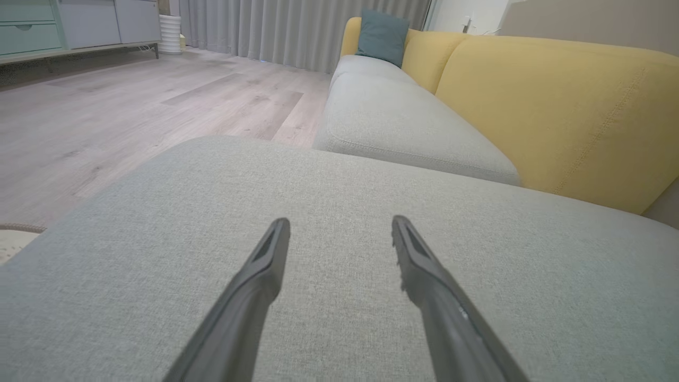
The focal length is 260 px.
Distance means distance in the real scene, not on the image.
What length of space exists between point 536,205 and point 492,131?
61.0 cm

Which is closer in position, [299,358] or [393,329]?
[299,358]

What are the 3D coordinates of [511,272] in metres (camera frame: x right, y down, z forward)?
(0.181, 0.074, 0.268)

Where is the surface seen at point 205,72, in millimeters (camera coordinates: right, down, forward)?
(-1223, -1182, 2326)

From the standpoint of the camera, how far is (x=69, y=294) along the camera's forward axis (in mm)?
184

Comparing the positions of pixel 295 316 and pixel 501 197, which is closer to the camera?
pixel 295 316

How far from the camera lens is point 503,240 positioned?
30.8 centimetres

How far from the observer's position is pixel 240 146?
1.410 feet

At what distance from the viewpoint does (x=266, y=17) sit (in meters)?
3.169

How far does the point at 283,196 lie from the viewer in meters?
0.315

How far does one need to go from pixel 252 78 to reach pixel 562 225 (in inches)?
106.00

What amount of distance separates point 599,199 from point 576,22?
33.76 inches

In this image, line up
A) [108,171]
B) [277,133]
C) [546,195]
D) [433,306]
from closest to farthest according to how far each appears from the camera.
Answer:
[433,306], [546,195], [108,171], [277,133]

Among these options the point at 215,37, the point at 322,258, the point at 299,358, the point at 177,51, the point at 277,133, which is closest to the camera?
the point at 299,358

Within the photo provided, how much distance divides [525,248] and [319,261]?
0.248m

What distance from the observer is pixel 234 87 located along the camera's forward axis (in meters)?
2.064

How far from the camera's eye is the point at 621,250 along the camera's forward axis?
0.341m

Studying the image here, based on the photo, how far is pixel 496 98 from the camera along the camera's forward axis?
922mm

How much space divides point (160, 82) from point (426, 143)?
81.77 inches

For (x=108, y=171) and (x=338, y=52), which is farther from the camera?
(x=338, y=52)

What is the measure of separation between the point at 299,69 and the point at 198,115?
7.505 ft

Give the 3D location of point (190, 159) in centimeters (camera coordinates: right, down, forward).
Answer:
(-21.3, -6.1, 36.8)

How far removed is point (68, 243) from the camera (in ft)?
0.733
